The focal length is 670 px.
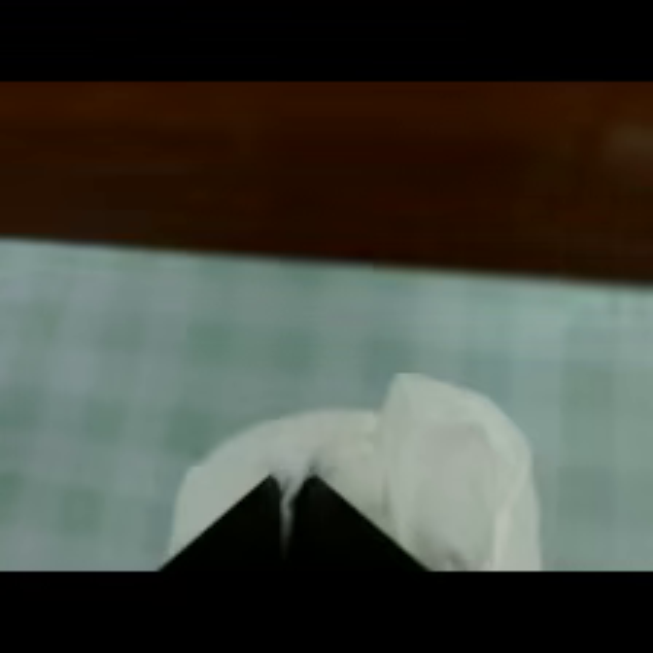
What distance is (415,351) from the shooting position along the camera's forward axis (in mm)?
557

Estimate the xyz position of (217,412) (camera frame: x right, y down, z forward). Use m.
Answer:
(-0.057, 0.043, 0.573)

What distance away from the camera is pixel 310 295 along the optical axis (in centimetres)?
58.9

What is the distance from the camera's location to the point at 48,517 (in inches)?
22.31

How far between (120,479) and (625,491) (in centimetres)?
39.9

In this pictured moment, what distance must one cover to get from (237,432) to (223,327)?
0.097m

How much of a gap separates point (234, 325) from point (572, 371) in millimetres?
283

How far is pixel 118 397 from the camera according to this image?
1.941 ft

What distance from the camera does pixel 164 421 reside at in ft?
1.898

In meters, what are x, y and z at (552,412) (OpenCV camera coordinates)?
(0.211, 0.039, 0.525)

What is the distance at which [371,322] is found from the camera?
1.872ft

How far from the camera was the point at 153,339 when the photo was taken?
602 millimetres

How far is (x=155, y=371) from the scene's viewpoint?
23.35 inches

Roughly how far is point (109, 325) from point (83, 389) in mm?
63

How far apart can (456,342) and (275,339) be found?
0.502ft

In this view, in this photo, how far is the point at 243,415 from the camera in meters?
0.568

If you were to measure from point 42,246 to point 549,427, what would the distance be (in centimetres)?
49.1

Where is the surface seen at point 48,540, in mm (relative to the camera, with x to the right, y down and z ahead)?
(-197, 149, 560)
